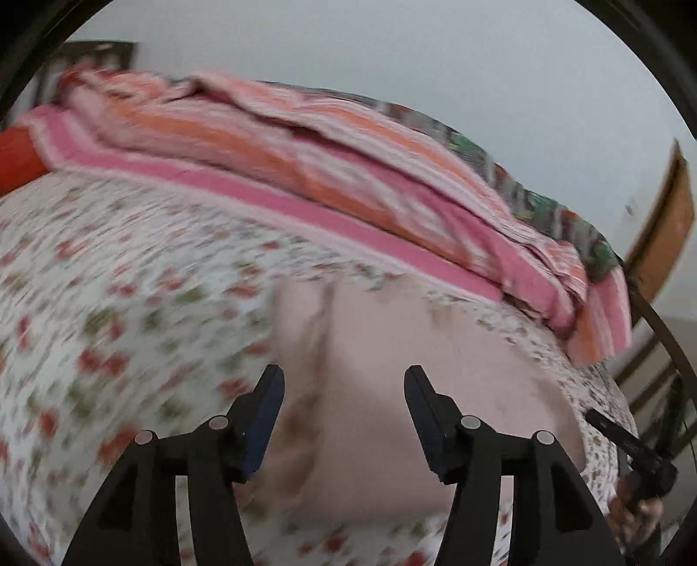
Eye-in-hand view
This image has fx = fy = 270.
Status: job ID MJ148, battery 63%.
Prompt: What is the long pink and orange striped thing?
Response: It is a folded blanket.

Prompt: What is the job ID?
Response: The job ID is MJ148.

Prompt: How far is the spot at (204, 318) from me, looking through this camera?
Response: approx. 195 millimeters

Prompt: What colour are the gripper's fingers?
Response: The gripper's fingers are black.

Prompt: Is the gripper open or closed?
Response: It is open.

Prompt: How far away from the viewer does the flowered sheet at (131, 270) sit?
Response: approx. 192 millimeters

